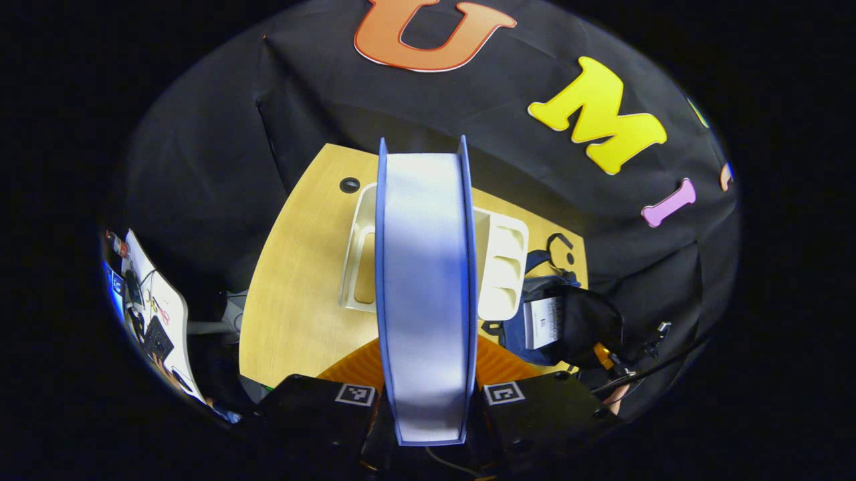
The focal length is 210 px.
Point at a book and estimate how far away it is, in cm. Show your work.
Pixel: (425, 294)
Edges: (376, 293), (476, 290)
Span in the image = sqrt((476 - 376)**2 + (293 - 290)**2) = 100 px
Actual span ~ 4.4 cm
Depth = focal length * actual span / span in the image = 210 * 4.4 / 100 = 9.2 cm
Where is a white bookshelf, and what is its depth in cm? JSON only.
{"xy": [501, 263], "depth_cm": 39.5}
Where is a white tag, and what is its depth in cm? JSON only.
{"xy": [543, 323], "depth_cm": 49.2}
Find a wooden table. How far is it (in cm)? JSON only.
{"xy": [301, 294], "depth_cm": 39.3}
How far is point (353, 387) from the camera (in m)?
0.06
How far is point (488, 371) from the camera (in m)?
0.08
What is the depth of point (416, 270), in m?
0.09
